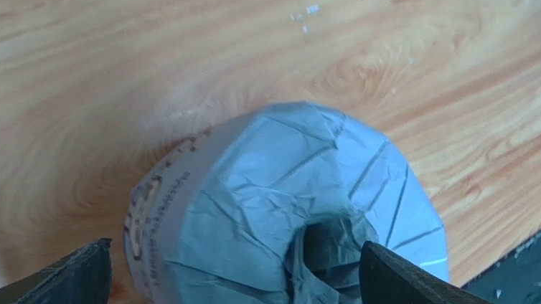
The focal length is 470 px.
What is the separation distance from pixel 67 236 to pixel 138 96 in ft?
0.26

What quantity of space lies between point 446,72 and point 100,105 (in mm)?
234

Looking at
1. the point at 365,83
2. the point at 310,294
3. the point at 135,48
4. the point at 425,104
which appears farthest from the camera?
the point at 425,104

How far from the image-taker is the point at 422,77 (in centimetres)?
32.6

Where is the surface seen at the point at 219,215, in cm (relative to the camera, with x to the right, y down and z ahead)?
(-1.5, 1.9, 13.4)

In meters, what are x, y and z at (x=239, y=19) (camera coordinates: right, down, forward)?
(-0.018, -0.074, 0.268)

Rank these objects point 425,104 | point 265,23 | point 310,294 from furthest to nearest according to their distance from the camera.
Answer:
point 425,104 > point 265,23 > point 310,294

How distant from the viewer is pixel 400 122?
0.32 metres

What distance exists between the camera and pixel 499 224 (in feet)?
1.16

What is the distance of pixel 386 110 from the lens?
0.31 metres

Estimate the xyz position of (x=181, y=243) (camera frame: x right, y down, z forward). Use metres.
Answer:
(-0.026, 0.026, 0.130)

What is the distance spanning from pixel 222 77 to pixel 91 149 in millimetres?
81

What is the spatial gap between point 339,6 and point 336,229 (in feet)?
0.61

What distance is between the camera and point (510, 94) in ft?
1.20

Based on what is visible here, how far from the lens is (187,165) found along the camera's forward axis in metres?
0.16

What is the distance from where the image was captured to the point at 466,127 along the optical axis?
343 mm

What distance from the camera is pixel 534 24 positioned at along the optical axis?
0.38 m

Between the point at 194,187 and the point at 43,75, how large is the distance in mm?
126

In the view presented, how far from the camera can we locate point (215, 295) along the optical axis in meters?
0.13

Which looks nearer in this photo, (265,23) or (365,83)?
(265,23)

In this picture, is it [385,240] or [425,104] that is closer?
[385,240]

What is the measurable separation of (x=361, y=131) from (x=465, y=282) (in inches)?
8.94

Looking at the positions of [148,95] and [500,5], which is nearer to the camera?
[148,95]
